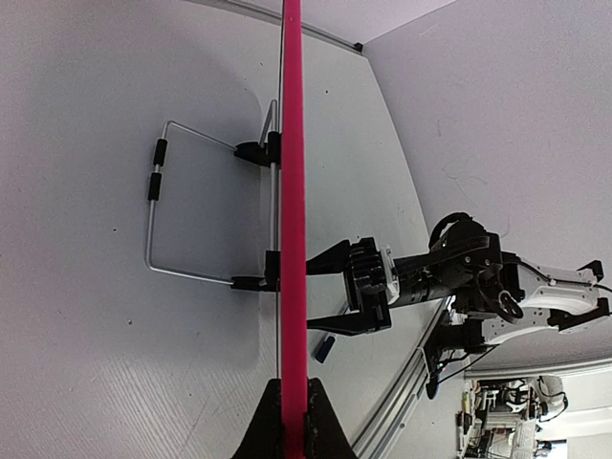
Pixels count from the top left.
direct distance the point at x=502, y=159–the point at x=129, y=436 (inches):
35.1
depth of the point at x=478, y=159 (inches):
29.1
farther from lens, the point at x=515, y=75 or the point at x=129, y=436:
point at x=515, y=75
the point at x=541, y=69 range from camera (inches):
22.7
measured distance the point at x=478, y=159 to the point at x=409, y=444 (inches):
27.4
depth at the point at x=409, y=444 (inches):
21.6
